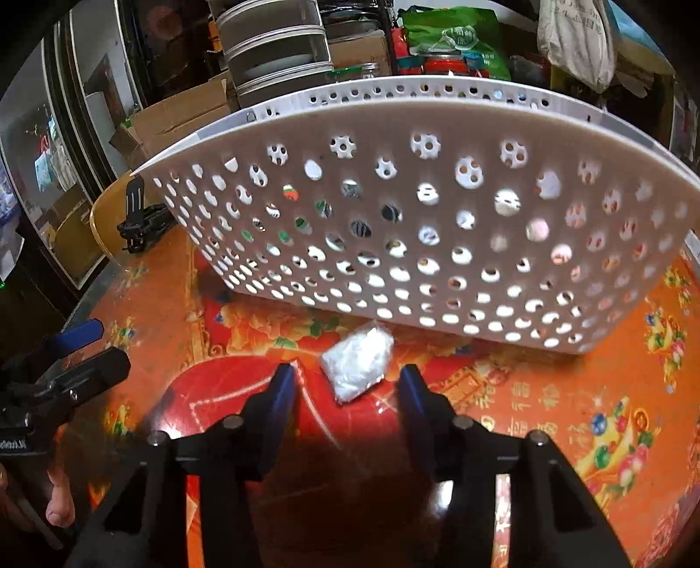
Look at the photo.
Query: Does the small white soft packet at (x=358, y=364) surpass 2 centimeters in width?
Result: Yep
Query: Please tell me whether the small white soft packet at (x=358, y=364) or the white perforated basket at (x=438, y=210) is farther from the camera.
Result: The more distant is the small white soft packet.
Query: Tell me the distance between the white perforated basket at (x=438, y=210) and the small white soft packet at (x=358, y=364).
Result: Best guess: 76 millimeters.
